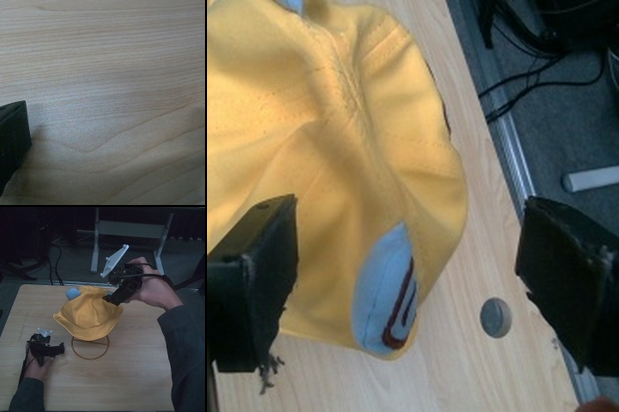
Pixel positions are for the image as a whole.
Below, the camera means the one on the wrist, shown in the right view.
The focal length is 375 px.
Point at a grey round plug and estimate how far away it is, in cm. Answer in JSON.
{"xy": [496, 315], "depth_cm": 47.8}
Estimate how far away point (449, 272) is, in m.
0.466
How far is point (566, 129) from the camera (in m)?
1.496
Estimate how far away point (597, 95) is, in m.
1.609
